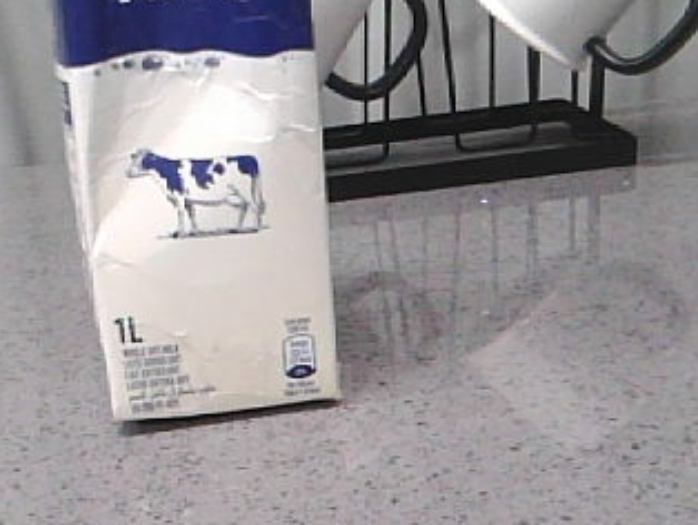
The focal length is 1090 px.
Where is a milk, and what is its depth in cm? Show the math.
Location: (183, 32)
Endpoints: (71, 181), (322, 161)
Size in pixels = sqrt((322 - 71)^2 + (181 - 161)^2) = 252 px
True size ≈ 7.3 cm
Depth = focal length * true size / size in pixels = 1090 * 7.3 / 252 = 31.6 cm
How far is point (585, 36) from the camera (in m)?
0.544
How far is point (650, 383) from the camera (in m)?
0.349
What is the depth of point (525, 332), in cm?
39.7
